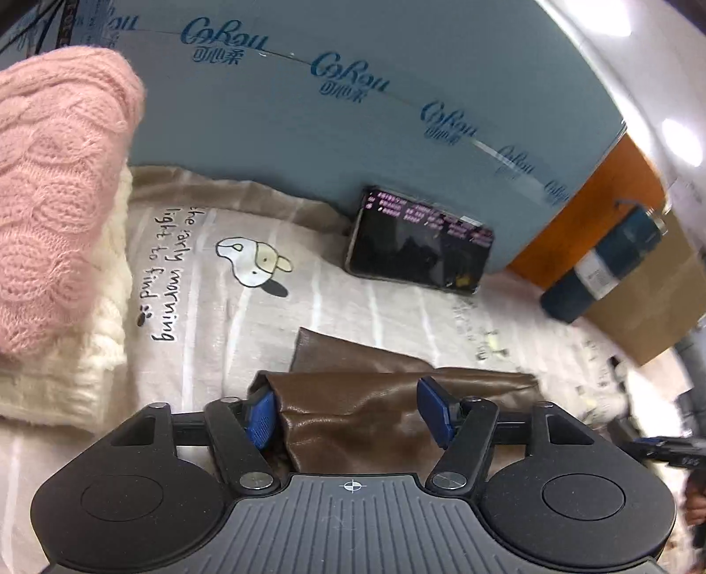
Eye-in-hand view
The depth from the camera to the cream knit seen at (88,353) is 0.098 meters.
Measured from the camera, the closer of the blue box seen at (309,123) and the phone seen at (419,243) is the blue box.
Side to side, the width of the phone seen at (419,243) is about 0.074 meters.
